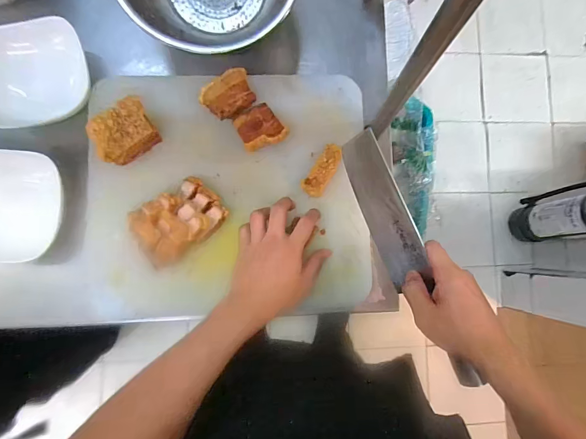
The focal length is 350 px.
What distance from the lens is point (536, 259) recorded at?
1309 millimetres

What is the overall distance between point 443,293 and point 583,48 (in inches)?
74.34

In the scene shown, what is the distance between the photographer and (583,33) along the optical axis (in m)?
1.589

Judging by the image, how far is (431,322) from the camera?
0.364 metres

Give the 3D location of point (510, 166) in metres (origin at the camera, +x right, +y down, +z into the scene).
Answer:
(0.922, -0.223, 1.443)

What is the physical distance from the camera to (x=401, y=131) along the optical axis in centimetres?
86.4

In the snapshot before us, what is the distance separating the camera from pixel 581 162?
1.440 m

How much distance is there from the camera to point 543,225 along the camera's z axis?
1.136 m

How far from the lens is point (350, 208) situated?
507mm

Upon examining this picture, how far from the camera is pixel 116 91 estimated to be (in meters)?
0.522

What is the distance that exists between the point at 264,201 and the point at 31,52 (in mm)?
381

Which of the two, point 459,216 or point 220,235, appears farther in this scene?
point 459,216

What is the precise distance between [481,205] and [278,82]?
4.010ft

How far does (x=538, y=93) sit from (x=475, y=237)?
0.665 meters

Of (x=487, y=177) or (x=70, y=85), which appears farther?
(x=487, y=177)

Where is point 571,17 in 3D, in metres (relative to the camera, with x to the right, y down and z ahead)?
(1.345, -0.977, 1.622)

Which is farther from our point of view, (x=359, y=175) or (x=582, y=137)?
(x=582, y=137)

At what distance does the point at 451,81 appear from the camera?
1542 mm

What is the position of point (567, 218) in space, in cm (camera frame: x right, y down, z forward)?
(84.3, -0.2, 103.3)

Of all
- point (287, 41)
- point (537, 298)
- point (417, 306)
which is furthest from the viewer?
point (537, 298)

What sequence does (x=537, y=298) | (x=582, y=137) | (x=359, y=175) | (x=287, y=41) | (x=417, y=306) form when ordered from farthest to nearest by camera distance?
(x=582, y=137) > (x=537, y=298) > (x=287, y=41) > (x=359, y=175) > (x=417, y=306)

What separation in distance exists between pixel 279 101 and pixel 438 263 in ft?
1.060

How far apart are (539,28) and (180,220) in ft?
5.856
